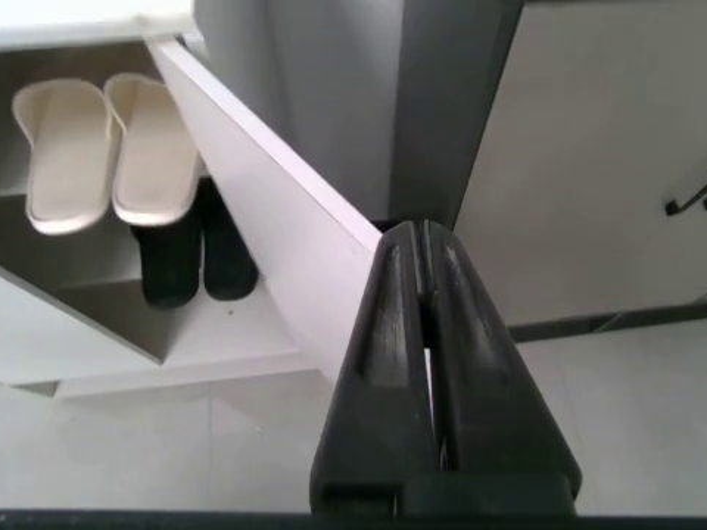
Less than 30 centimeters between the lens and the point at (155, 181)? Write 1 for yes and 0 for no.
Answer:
0
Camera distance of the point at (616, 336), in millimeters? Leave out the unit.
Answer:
1075
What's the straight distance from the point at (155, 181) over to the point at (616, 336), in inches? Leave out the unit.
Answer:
40.3
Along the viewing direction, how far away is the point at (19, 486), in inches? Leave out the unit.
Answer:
37.8
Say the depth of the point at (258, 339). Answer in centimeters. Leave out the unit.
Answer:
90.4
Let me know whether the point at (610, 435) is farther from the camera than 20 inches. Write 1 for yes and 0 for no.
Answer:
1
